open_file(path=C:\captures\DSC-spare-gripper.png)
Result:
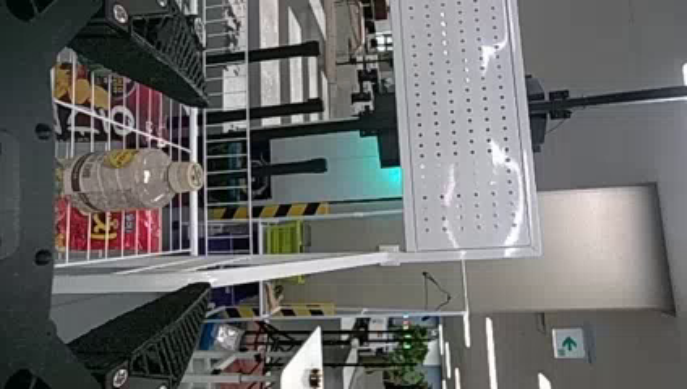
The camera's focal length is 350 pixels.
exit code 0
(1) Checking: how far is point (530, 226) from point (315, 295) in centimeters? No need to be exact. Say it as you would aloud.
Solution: one hundred eighty-eight centimetres
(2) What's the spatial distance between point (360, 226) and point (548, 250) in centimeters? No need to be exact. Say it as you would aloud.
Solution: one hundred ten centimetres
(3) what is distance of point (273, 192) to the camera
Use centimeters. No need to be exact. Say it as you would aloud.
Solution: two hundred thirty-five centimetres
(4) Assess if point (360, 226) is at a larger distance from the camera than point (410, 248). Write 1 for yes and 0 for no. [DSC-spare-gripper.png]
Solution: 1
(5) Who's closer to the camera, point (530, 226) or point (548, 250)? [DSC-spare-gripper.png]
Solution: point (530, 226)
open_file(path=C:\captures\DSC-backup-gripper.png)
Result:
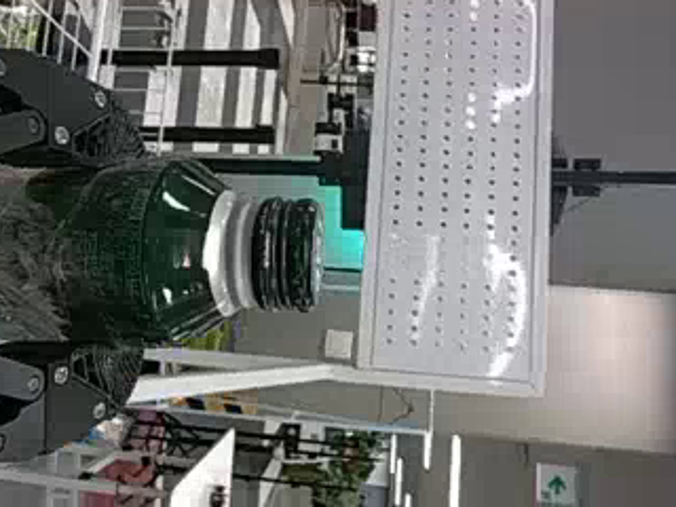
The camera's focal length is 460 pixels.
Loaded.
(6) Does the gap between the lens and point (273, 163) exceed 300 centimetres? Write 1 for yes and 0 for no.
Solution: 0
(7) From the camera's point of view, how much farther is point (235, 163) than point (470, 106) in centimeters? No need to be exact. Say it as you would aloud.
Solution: ninety-four centimetres
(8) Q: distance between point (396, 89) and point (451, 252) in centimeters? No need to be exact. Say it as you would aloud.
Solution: nineteen centimetres
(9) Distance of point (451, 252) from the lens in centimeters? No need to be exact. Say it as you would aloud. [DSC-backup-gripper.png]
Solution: forty-nine centimetres
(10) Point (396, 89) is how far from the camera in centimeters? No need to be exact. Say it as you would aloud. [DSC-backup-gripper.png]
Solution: fifty-two centimetres
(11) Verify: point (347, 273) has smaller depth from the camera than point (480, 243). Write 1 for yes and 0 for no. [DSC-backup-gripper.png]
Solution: 0
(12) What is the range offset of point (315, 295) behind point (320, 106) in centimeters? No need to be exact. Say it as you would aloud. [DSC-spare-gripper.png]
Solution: forty-one centimetres
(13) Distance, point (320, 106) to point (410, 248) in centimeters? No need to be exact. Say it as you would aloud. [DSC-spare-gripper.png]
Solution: one hundred forty-one centimetres
